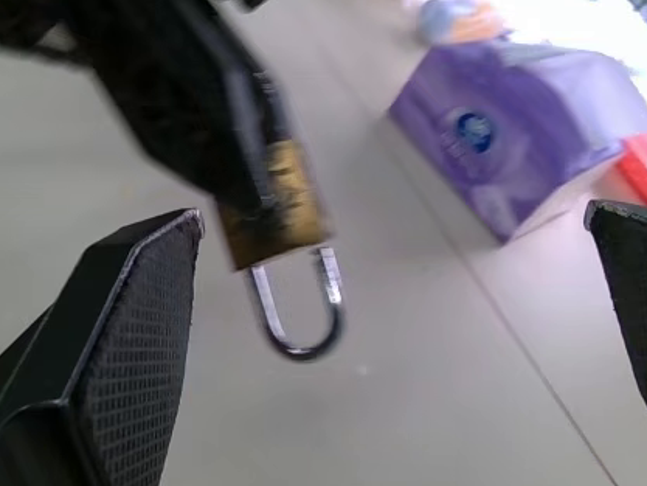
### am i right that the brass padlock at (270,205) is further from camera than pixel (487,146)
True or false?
False

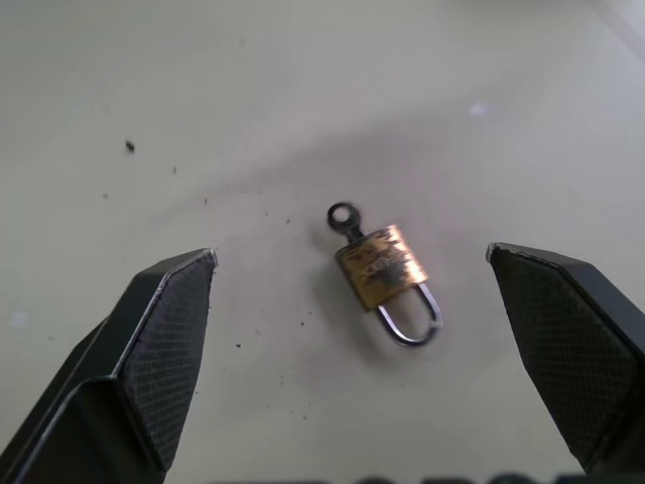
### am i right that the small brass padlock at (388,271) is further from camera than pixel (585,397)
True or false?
True

